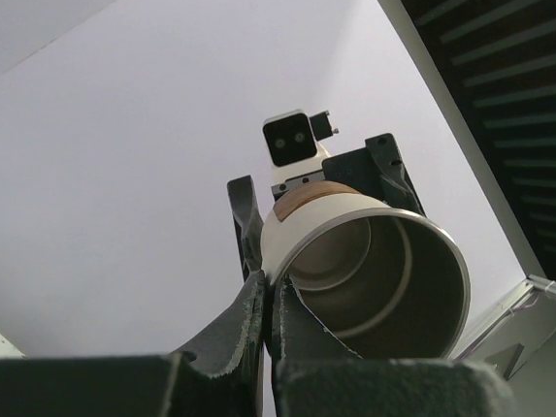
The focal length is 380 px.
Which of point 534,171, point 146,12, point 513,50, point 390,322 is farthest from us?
point 534,171

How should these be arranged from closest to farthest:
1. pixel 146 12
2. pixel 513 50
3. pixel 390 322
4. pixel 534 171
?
pixel 390 322
pixel 146 12
pixel 513 50
pixel 534 171

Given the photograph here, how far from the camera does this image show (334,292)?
19.3 cm

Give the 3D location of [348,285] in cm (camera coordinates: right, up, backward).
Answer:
(3.7, -4.0, -19.4)

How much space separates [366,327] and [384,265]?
32 millimetres

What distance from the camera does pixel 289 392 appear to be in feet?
0.105

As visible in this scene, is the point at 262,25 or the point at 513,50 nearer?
the point at 262,25

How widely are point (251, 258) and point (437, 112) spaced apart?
753mm

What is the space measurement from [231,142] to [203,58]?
6.31 inches

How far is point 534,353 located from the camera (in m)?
3.033

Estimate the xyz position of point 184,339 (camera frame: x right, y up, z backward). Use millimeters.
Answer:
(-189, -267, -770)

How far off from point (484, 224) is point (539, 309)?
2804 millimetres

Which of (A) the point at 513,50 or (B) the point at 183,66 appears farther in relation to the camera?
(A) the point at 513,50

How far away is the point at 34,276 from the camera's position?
69.3 centimetres

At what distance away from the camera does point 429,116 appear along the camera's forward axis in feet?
2.692

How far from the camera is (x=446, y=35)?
2.383 meters

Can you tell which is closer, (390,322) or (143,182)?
(390,322)

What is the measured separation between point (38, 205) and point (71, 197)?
5.5 centimetres

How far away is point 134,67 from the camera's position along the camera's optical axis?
692mm

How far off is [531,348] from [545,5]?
2622mm

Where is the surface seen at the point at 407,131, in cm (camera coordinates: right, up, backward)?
(28.1, 16.8, -81.3)

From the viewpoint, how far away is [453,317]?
0.483ft

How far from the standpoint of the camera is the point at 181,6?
692 millimetres
